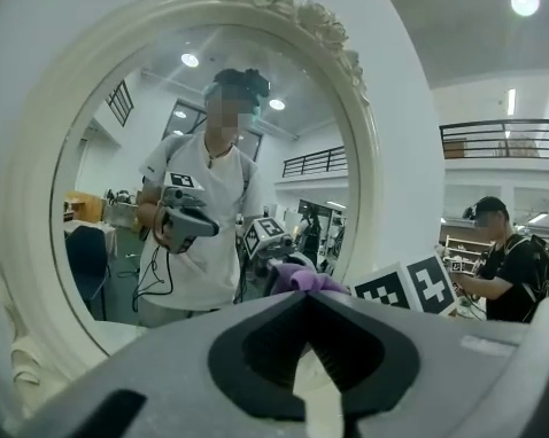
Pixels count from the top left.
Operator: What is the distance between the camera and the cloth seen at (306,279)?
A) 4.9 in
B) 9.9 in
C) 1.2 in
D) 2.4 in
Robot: B
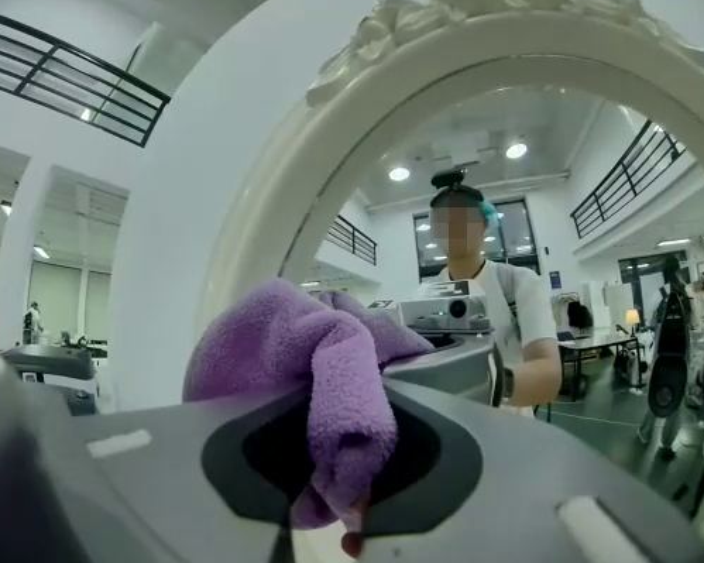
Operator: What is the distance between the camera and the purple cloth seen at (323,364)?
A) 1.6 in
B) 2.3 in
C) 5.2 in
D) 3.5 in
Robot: D
